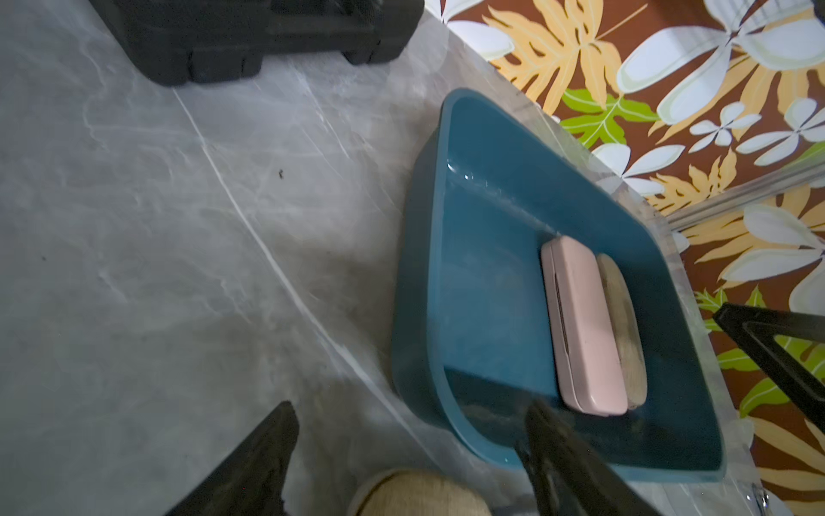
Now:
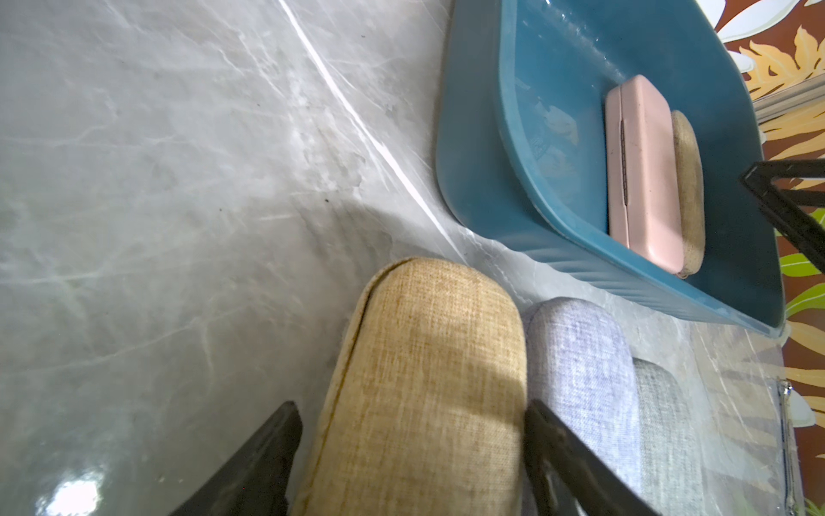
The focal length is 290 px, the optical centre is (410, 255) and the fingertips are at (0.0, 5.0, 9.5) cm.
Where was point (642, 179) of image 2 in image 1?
[577, 332]
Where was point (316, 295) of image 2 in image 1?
out of view
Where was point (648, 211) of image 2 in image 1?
[587, 362]
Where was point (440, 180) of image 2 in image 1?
[392, 372]
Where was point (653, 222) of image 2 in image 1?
[592, 372]
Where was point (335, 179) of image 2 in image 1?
[298, 393]
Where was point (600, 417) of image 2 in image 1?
out of view
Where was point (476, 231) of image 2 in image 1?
[428, 423]
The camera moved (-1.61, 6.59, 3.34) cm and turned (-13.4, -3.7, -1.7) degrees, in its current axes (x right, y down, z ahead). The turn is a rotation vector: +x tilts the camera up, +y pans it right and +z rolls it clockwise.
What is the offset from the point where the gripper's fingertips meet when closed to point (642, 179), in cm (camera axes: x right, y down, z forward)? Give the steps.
Match in image 1: (577, 332)
Lens distortion: small, but non-square pixels can throw off triangulation
Depth ≈ 23.7 cm
Right of the camera ≈ 19.0 cm
Down from the camera ≈ -5.8 cm
From the fingertips = (right, down, depth) - fingertips = (19.0, -5.8, 23.7) - (0.0, 5.0, 9.5) = (19.0, -10.8, 14.2) cm
Would the fingertips close on that exact spot? no
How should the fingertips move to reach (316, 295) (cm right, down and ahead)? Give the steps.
Match in image 1: out of view, so can't triangulate
Depth ≈ 13.2 cm
Right of the camera = (x - centre x) × depth / focal length = (316 - 410) × 13.2 / 290 = -4.3 cm
Down from the camera = (y - centre y) × depth / focal length = (295 - 255) × 13.2 / 290 = 1.8 cm
From the fingertips = (right, down, depth) - fingertips = (-4.3, 1.8, 13.2) - (0.0, 5.0, 9.5) = (-4.3, -3.2, 3.7) cm
Would the fingertips close on that exact spot? no
